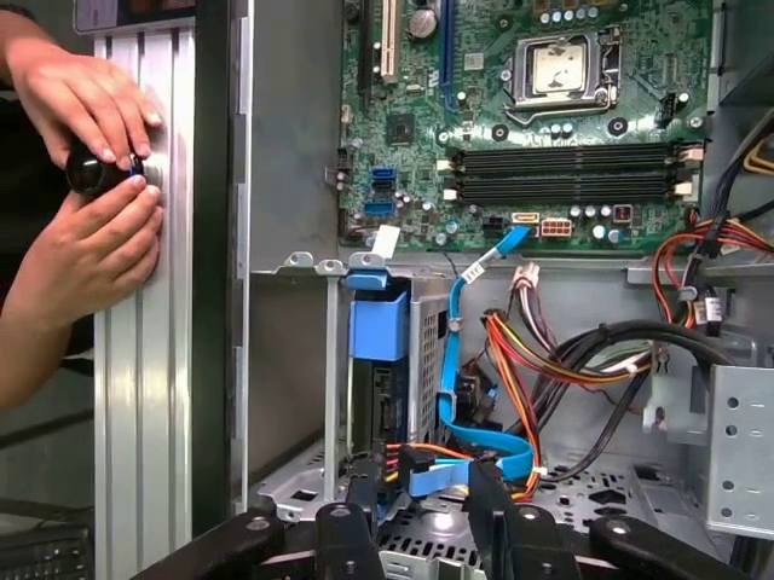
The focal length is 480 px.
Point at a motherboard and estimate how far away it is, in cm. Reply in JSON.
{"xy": [549, 115], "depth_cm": 32.2}
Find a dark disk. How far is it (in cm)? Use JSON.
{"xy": [619, 126], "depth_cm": 31.1}
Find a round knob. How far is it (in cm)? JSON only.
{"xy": [92, 178], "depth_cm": 40.2}
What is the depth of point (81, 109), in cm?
38.1
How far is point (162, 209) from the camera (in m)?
0.45
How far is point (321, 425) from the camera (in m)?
0.36
